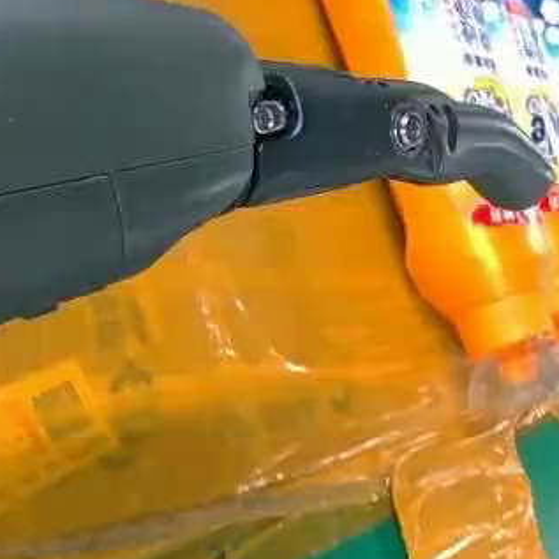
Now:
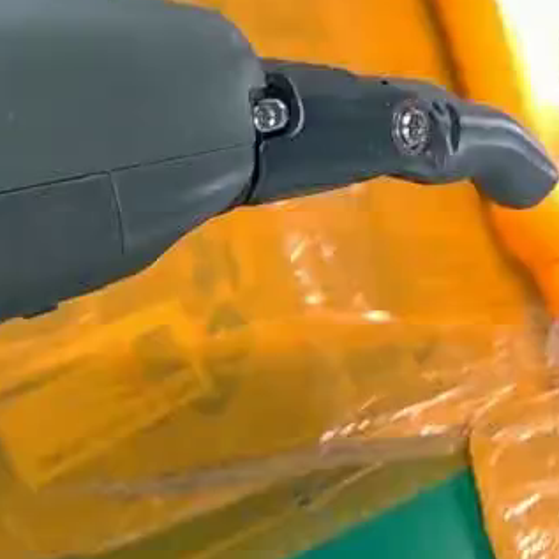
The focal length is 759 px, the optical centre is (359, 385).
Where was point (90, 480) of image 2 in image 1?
out of view
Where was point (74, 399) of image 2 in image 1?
out of view
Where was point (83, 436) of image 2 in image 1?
out of view
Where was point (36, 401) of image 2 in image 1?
out of view
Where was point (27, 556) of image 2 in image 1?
out of view
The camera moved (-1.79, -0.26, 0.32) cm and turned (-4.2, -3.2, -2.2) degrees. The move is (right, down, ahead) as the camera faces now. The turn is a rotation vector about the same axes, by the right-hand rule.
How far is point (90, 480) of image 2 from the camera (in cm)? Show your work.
Match in image 1: out of view, so can't triangulate
Depth ≈ 23.2 cm
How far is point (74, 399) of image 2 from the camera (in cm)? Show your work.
Match in image 1: out of view, so can't triangulate
Depth ≈ 23.1 cm
